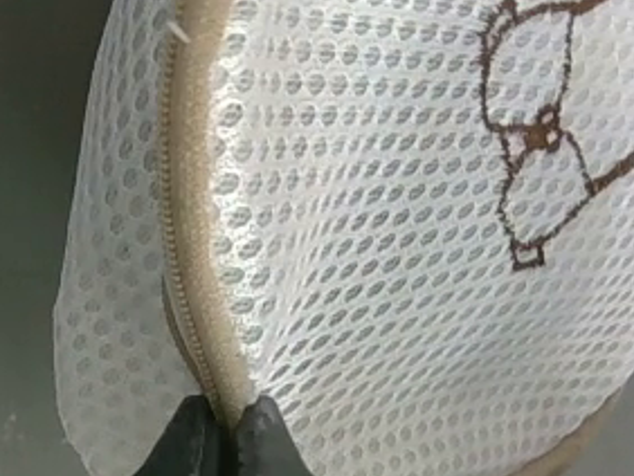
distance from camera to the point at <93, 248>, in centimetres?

14.2 cm

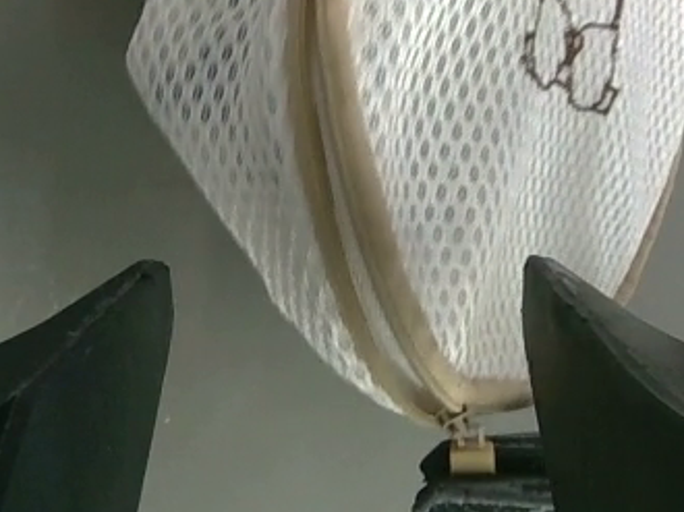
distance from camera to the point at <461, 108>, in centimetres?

16.5 cm

